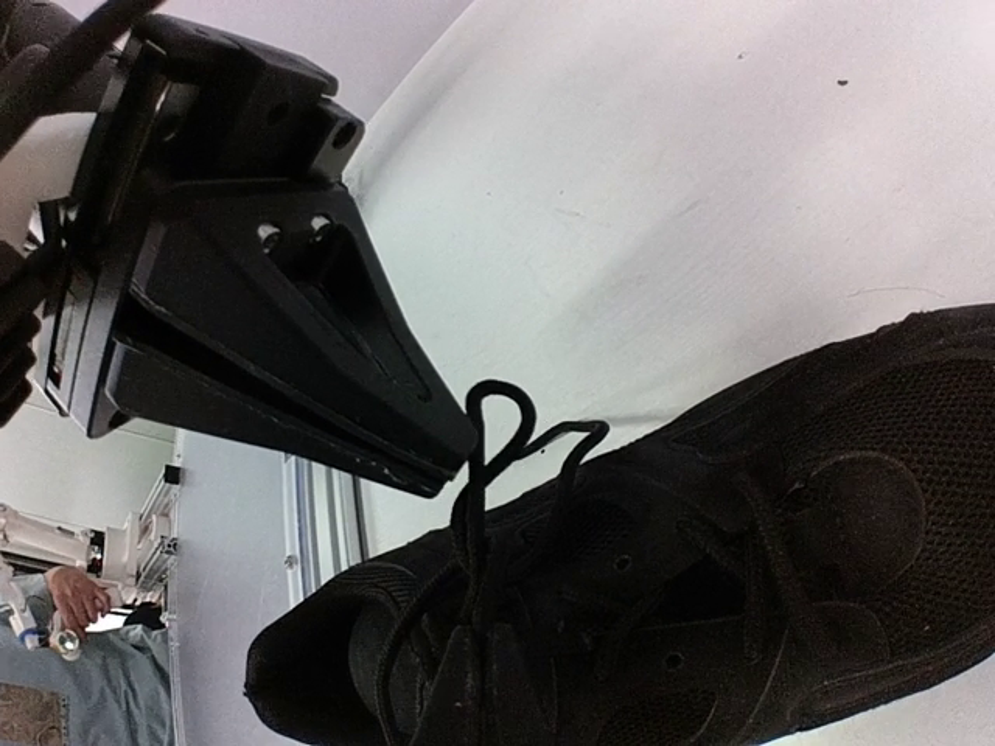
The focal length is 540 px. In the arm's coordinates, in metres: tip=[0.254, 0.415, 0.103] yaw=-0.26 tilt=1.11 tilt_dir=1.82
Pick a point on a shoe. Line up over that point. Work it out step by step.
Shoe: at (765, 571)
Spot straight below the gripper: (540, 637)
Offset right in the image ≈ 0.044 m
Offset up in the image ≈ 0.010 m
Image right, in the arm's axes = (cos(yaw), sin(yaw)) = (cos(-0.26), sin(-0.26)) = (0.966, -0.257)
Image up, in the arm's axes = (-sin(yaw), cos(yaw)) = (0.257, 0.966)
Move = offset right · image right + offset up · image up = 0.044 · (0.966, -0.257) + 0.010 · (0.257, 0.966) = (0.045, -0.002) m
Target = tip + move = (0.254, 0.415) + (0.045, -0.002) = (0.299, 0.413) m
Distance to move = √(0.045² + (-0.002)²) = 0.045 m
Lined up to begin with (within 0.02 m)? 0.045 ≥ 0.02, so no
